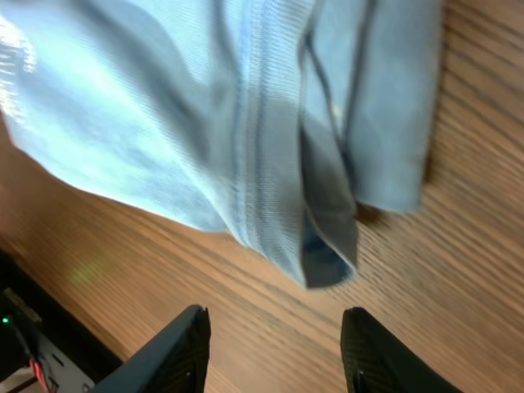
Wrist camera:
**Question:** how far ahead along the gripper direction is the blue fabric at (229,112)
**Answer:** 0.055 m

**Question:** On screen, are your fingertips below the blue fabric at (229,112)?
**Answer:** Yes

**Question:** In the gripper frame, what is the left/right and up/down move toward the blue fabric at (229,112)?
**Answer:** Left 0.016 m and up 0.045 m

